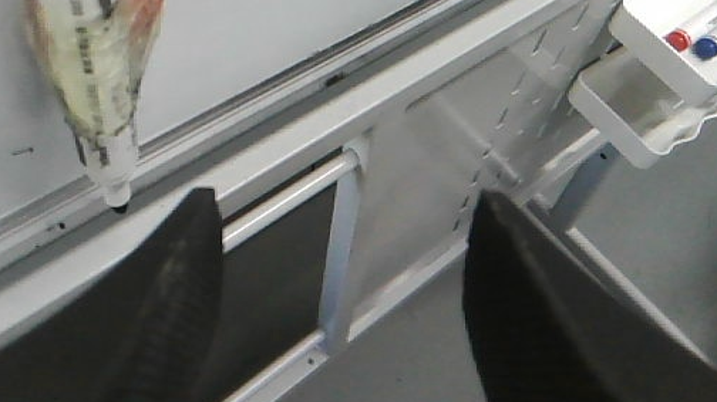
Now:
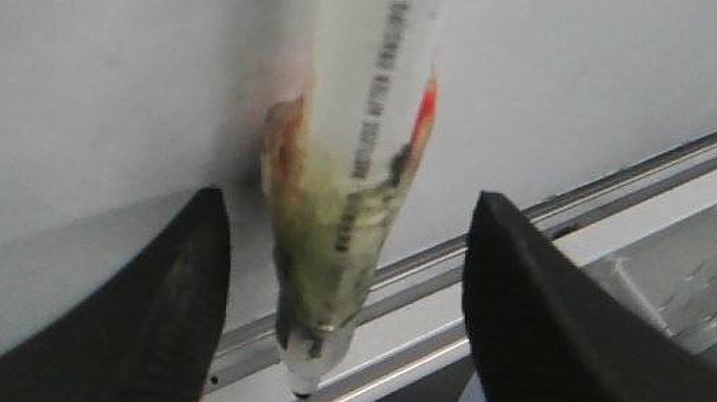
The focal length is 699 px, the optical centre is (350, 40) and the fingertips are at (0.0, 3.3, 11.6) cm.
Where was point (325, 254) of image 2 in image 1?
[79, 77]
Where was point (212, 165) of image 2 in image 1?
out of view
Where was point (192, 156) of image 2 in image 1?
out of view
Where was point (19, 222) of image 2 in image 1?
out of view
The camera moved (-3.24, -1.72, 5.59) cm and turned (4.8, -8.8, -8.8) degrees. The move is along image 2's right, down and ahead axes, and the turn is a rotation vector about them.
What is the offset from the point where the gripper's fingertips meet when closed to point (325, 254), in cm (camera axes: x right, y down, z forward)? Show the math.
Match in image 1: (79, 77)
Lens distortion: small
With the camera's turn undone = (79, 77) rotated by (-4.8, 8.8, 8.8) degrees = (188, 101)
Parallax in y = 101 - 254 = -153 px
Pixels from centre = 101 - 40 = 61 px
Depth = (focal length · move down - pixels from centre · move ahead) / parallax = (699 · (-1.72) - 61 · 5.59) / (-153) = (-1202.28 - 340.99) / (-153) = -1543.27 / (-153) = 10.1 cm
Right of the camera = (x - centre x) · depth / focal length = (325 - 350) · 10.1 / 699 = -0.4 cm
Down from the camera = (y - centre y) · depth / focal length = (254 - 40) · 10.1 / 699 = 3.1 cm
Offset = (right, down, depth) - fingertips = (-0.4, 3.1, 10.1) - (0.0, 3.3, 11.6) = (-0.4, -0.2, -1.5) cm
Is that point where the fingertips would close? yes
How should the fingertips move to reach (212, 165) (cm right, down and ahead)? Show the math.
Match in image 1: out of view, so can't triangulate
Estimated depth ≈ 11.8 cm
Right of the camera = (x - centre x) · depth / focal length = (212 - 350) · 11.8 / 699 = -2.3 cm
Down from the camera = (y - centre y) · depth / focal length = (165 - 40) · 11.8 / 699 = 2.1 cm
Offset = (right, down, depth) - fingertips = (-2.3, 2.1, 11.8) - (0.0, 3.3, 11.6) = (-2.3, -1.2, 0.2) cm
Is that point where the fingertips would close? maybe
